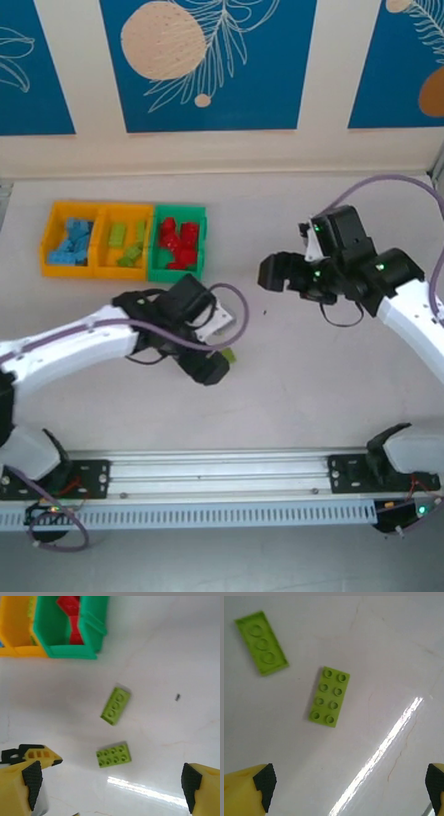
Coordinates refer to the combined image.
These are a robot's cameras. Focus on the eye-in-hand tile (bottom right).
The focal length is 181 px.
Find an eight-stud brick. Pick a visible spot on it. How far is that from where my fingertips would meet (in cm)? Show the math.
Where the fingertips would meet: at (349, 772), depth ≈ 9.4 cm
Eight-stud brick: at (329, 696), depth ≈ 20.0 cm
Ahead = object depth − fingertip depth = 20.0 − 9.4 = 10.6 cm
Right of the fingertips ≈ -2.0 cm
Down from the fingertips ≈ -4.5 cm
Distance = √(ahead² + right² + down²) = √(10.6² + (-2.0)² + (-4.5)²) = 11.7 cm
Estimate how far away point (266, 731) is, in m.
0.197
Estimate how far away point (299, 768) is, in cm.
20.1
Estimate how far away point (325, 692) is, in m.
0.200
